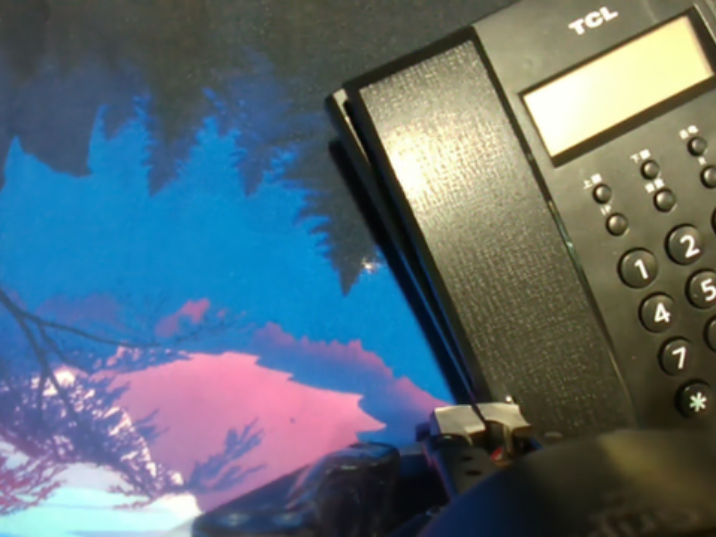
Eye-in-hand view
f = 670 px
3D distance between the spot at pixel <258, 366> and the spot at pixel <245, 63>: 128 millimetres.
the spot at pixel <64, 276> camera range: 282 millimetres.
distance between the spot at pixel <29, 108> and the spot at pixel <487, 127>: 195 millimetres.
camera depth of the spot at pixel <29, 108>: 290 millimetres.
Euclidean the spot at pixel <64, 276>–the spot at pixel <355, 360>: 126 millimetres.
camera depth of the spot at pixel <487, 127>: 227 millimetres.
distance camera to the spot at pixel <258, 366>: 276 millimetres.
